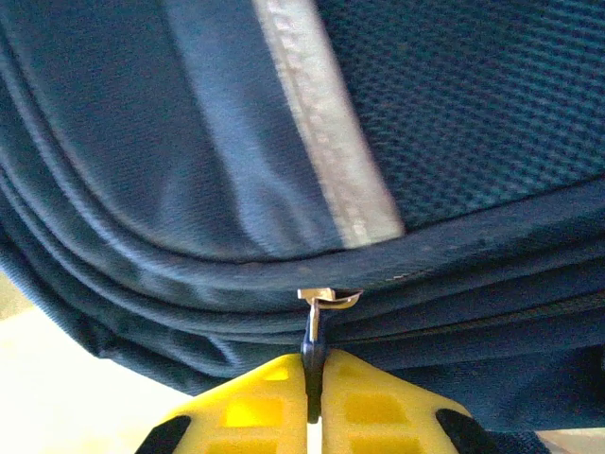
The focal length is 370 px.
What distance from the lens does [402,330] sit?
90 mm

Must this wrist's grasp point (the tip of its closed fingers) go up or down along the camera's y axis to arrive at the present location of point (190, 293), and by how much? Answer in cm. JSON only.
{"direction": "up", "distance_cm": 2.0}

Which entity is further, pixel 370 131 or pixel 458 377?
pixel 458 377

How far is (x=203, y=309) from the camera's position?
0.093 metres

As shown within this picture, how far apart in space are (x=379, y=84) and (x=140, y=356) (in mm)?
104

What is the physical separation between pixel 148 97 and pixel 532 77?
0.079 metres

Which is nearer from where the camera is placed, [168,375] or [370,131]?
[370,131]

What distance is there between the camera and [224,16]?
0.249ft

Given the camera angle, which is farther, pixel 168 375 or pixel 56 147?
pixel 168 375

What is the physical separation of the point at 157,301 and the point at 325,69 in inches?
2.72

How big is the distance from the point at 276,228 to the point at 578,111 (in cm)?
5.8

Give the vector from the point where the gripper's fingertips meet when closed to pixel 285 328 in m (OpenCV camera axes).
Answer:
(-0.007, -0.012, -0.004)

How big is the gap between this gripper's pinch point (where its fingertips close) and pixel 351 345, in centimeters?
1.2

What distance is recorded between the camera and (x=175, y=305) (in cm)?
9.3

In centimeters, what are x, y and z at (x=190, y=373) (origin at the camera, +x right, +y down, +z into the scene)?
(-3.6, 4.5, 11.5)

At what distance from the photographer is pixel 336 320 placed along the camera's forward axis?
0.295 ft

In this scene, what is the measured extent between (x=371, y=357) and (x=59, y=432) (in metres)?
0.169

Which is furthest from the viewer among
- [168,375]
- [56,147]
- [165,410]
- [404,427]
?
[165,410]

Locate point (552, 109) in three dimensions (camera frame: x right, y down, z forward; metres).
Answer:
(0.045, -0.021, 0.066)

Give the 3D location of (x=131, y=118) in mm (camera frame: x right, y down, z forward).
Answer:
(-39, -25, 82)

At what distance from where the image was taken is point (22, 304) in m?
0.181

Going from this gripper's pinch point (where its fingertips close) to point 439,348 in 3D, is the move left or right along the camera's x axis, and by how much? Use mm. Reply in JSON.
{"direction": "right", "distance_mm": 32}

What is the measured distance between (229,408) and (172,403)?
120 mm

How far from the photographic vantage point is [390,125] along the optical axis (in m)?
0.070

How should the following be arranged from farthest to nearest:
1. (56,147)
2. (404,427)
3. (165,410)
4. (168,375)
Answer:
1. (165,410)
2. (168,375)
3. (56,147)
4. (404,427)

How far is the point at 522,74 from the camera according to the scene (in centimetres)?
6.7

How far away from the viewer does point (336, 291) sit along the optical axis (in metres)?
0.078
